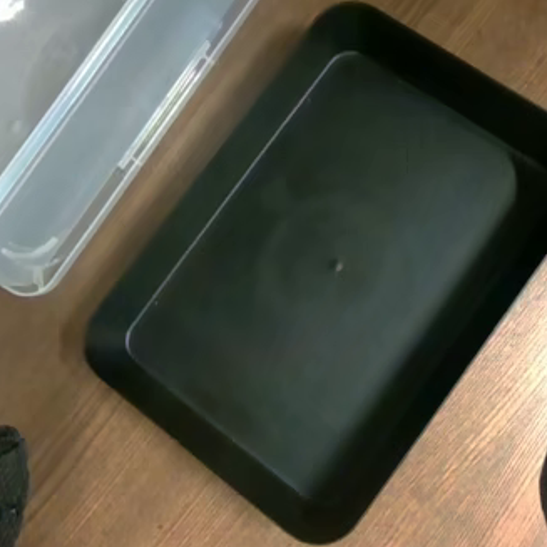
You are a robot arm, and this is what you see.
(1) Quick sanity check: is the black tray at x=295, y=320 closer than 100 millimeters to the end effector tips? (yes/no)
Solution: no
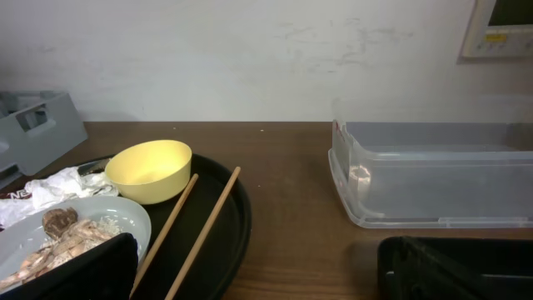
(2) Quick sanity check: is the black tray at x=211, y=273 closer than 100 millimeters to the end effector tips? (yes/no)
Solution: no
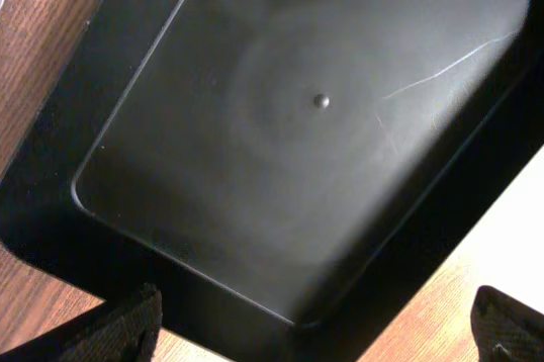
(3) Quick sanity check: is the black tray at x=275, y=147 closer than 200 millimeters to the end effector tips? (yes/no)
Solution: yes
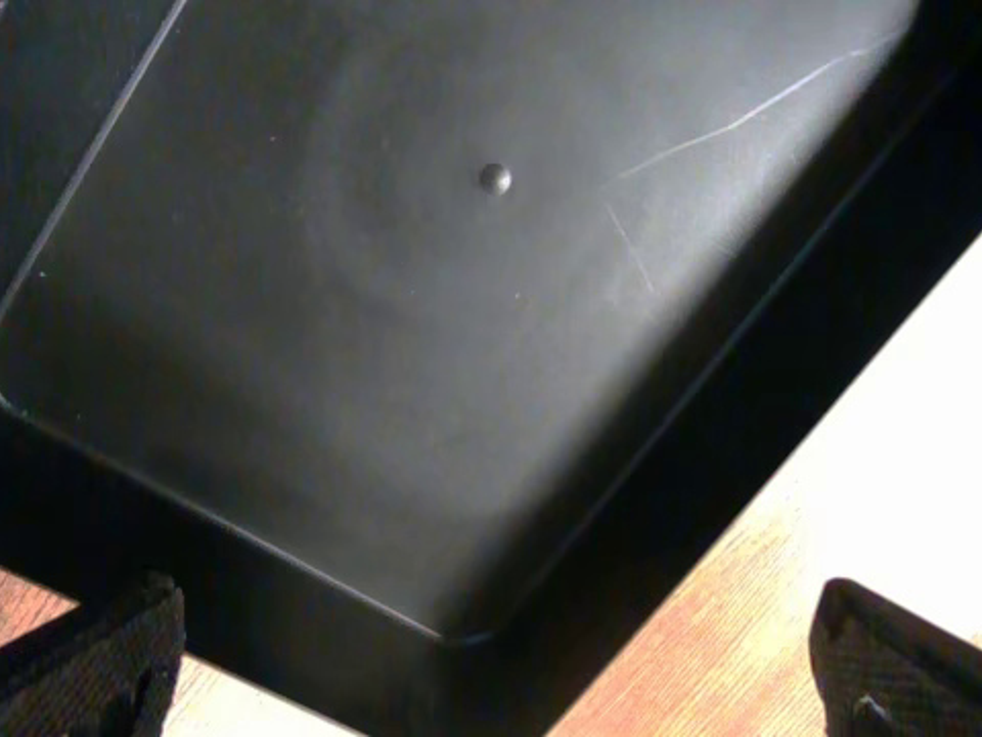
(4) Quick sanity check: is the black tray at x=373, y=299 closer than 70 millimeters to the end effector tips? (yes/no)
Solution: no
